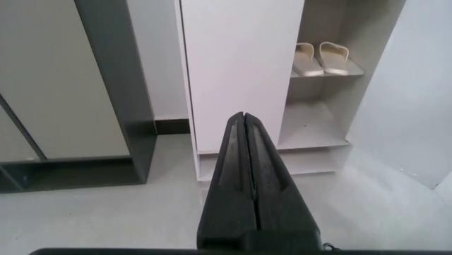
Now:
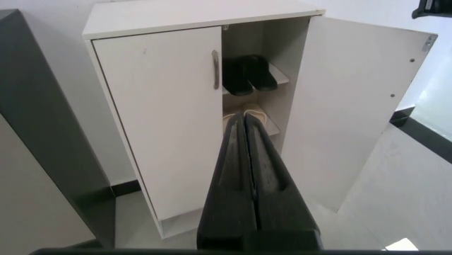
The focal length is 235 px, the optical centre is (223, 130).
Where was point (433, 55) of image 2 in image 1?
out of view
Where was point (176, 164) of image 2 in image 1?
[233, 73]
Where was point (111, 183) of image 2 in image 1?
[155, 117]
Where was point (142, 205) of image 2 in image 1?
[182, 147]
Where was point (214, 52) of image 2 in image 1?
out of view
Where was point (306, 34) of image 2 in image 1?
out of view
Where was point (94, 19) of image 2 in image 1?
out of view
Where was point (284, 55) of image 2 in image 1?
out of view
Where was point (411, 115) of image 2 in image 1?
out of view
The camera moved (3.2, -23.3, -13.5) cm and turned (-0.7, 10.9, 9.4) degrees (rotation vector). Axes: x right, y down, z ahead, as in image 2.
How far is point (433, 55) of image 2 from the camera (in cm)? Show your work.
Same point in image 1: out of view, so can't triangulate
Estimated depth ≈ 125.1 cm
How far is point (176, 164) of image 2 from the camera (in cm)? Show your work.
Same point in image 1: (233, 73)
Lens distortion: small
Corrected for the turn = (233, 73) rotated by (0.7, -10.9, -9.4) degrees = (178, 72)
Disparity in y = 72 - 164 = -92 px
Pixels from centre = 72 - 130 = -58 px
Depth = (focal length · move down - pixels from centre · move ahead) / disparity = (235 · (-23.3) - (-58) · (-13.5)) / (-92) = (-5475.5 - 783) / (-92) = -6258.5 / (-92) = 68.0 cm
